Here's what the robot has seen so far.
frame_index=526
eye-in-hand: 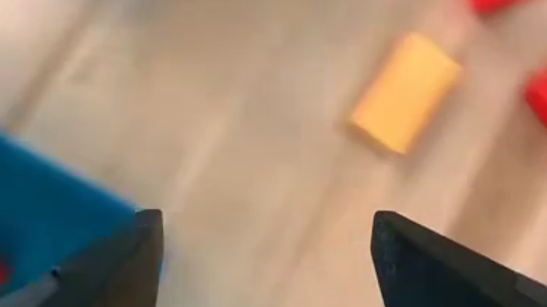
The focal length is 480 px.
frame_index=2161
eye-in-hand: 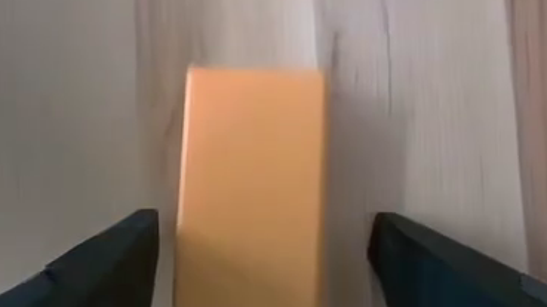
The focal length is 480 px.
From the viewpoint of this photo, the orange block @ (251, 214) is nine centimetres away.
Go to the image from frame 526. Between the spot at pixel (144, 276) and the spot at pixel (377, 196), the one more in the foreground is the spot at pixel (144, 276).
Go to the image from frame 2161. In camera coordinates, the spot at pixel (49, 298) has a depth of six centimetres.
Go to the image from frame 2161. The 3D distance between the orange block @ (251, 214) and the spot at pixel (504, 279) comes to four centimetres.
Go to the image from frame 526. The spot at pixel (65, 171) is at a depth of twenty-two centimetres.
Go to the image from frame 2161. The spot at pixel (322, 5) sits eleven centimetres from the camera.
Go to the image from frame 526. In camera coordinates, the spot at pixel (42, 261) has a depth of twenty-three centimetres.
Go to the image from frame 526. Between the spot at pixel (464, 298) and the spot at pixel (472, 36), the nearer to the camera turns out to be the spot at pixel (464, 298).
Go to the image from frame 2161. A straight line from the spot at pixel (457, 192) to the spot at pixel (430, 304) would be three centimetres long.
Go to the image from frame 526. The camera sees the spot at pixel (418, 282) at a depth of nine centimetres.
